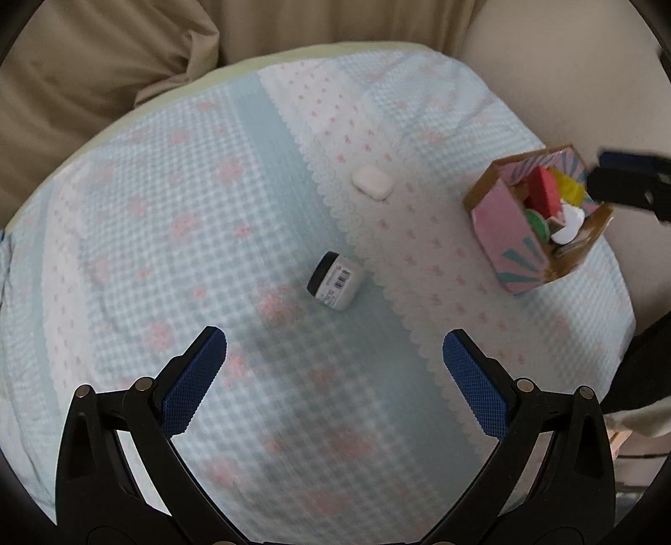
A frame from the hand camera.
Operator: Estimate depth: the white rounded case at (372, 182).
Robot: Around 0.353 meters.
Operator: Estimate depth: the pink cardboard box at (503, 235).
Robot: Around 0.293 meters.
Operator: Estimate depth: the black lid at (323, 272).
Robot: Around 0.267 meters.
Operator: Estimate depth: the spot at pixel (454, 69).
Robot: Around 0.508 meters.
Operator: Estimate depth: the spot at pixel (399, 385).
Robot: Around 0.265 meters.
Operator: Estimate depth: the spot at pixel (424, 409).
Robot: Around 0.255 meters.
